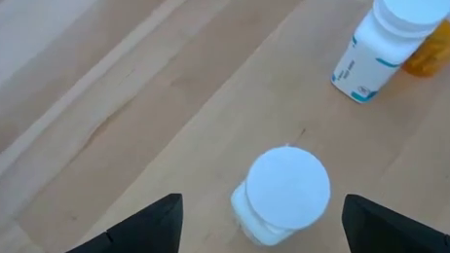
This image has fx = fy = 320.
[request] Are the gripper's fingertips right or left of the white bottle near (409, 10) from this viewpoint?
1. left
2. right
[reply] 1. left
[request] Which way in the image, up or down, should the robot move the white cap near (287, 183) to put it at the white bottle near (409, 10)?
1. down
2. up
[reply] 2. up
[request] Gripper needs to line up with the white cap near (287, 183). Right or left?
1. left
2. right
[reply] 2. right
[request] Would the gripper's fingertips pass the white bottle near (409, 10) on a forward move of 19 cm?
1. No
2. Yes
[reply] 2. Yes
